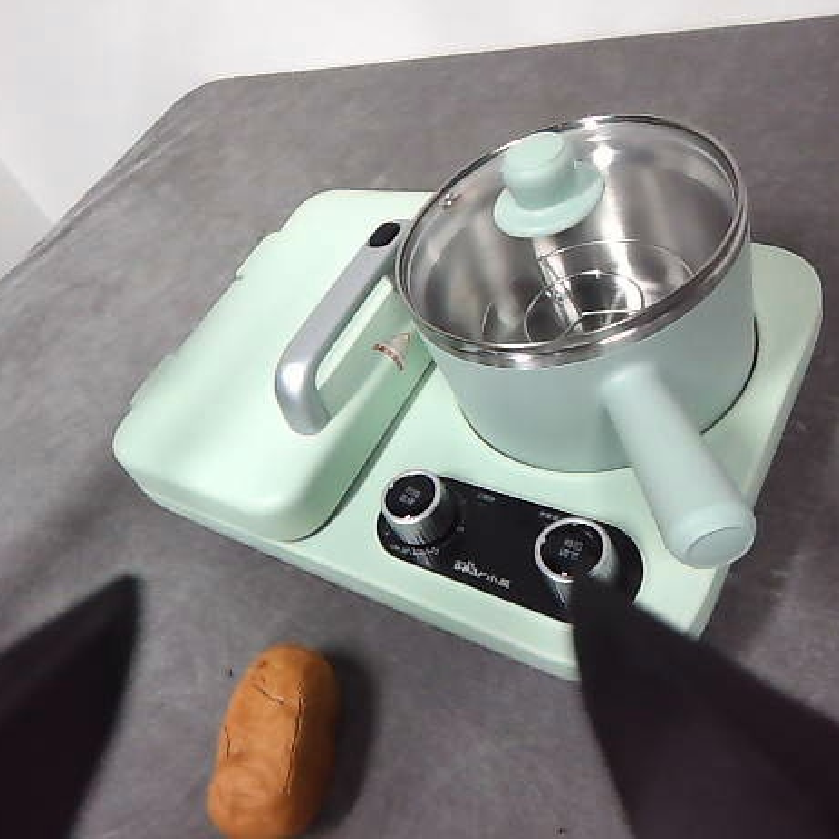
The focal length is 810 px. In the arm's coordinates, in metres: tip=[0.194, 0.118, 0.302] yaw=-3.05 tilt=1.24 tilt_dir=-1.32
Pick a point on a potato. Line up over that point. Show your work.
Potato: at (276, 740)
Going straight down, the gripper lands: below the picture
Gap right in the picture: about -0.143 m
Gap up in the picture: about 0.105 m
Picture right, in the arm's axes = (cos(yaw), sin(yaw)) = (cos(-3.05), sin(-3.05)) = (-0.996, -0.091)
Picture up, in the arm's axes = (-sin(yaw), cos(yaw)) = (0.091, -0.996)
Move = gap right * picture right + gap up * picture up = -0.143 * (-0.996, -0.091) + 0.105 * (0.091, -0.996) = (0.152, -0.092) m
New position = tip + move = (0.194, 0.118) + (0.152, -0.092) = (0.346, 0.026) m
Distance to move = sqrt(0.152^2 + (-0.092)^2) = 0.178 m
Lined up already (within 0.02 m)? 0.178 >= 0.02, so no
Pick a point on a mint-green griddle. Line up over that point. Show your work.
Mint-green griddle: at (209, 444)
Going straight down, the gripper lands: below the picture
Gap right in the picture: about -0.168 m
Gap up in the picture: about 0.257 m
Picture right, in the arm's axes = (cos(yaw), sin(yaw)) = (cos(-3.05), sin(-3.05)) = (-0.996, -0.091)
Picture up, in the arm's axes = (-sin(yaw), cos(yaw)) = (0.091, -0.996)
Move = gap right * picture right + gap up * picture up = -0.168 * (-0.996, -0.091) + 0.257 * (0.091, -0.996) = (0.191, -0.241) m
New position = tip + move = (0.194, 0.118) + (0.191, -0.241) = (0.385, -0.123) m
Distance to move = sqrt(0.191^2 + (-0.241)^2) = 0.308 m
Lined up already (within 0.02 m)? 0.308 >= 0.02, so no
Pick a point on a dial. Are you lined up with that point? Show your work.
Dial: at (417, 504)
Going straight down, the gripper lands: below the picture
Gap right in the picture: about -0.054 m
Gap up in the picture: about 0.190 m
Picture right, in the arm's axes = (cos(yaw), sin(yaw)) = (cos(-3.05), sin(-3.05)) = (-0.996, -0.091)
Picture up, in the arm's axes = (-sin(yaw), cos(yaw)) = (0.091, -0.996)
Move = gap right * picture right + gap up * picture up = -0.054 * (-0.996, -0.091) + 0.190 * (0.091, -0.996) = (0.071, -0.184) m
New position = tip + move = (0.194, 0.118) + (0.071, -0.184) = (0.265, -0.066) m
Distance to move = sqrt(0.071^2 + (-0.184)^2) = 0.197 m
Lined up (within 0.02 m)? 0.197 >= 0.02, so no
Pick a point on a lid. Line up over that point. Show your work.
Lid: at (542, 267)
Going straight down, the gripper lands: below the picture
Gap right in the picture: about 0.036 m
Gap up in the picture: about 0.266 m
Picture right, in the arm's axes = (cos(yaw), sin(yaw)) = (cos(-3.05), sin(-3.05)) = (-0.996, -0.091)
Picture up, in the arm's axes = (-sin(yaw), cos(yaw)) = (0.091, -0.996)
Move = gap right * picture right + gap up * picture up = 0.036 * (-0.996, -0.091) + 0.266 * (0.091, -0.996) = (-0.012, -0.268) m
New position = tip + move = (0.194, 0.118) + (-0.012, -0.268) = (0.182, -0.150) m
Distance to move = sqrt((-0.012)^2 + (-0.268)^2) = 0.268 m
Lined up already (within 0.02 m)? 0.268 >= 0.02, so no
